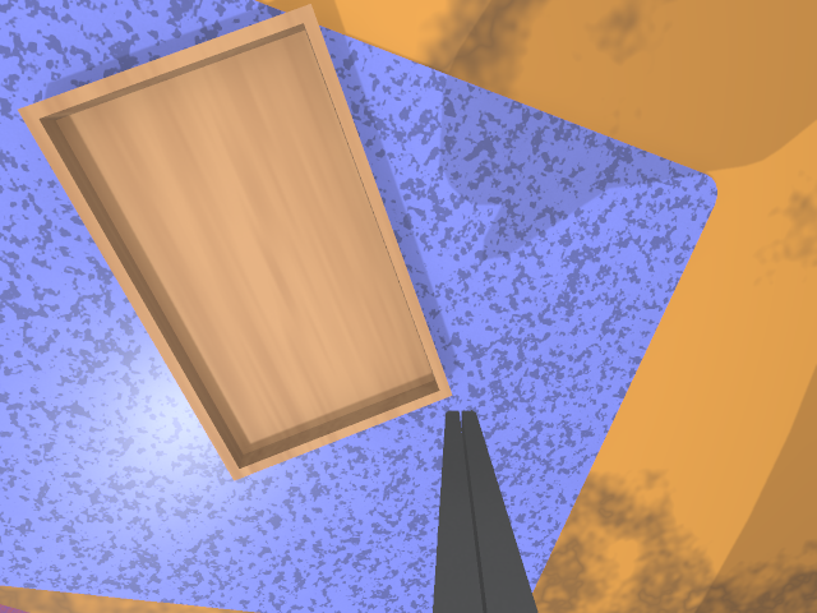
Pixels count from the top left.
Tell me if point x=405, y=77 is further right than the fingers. No
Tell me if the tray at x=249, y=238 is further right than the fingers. No
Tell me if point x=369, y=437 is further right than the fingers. No
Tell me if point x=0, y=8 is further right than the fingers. No
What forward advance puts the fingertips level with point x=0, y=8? About 6.4 cm
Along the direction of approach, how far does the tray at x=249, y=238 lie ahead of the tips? About 5.3 cm
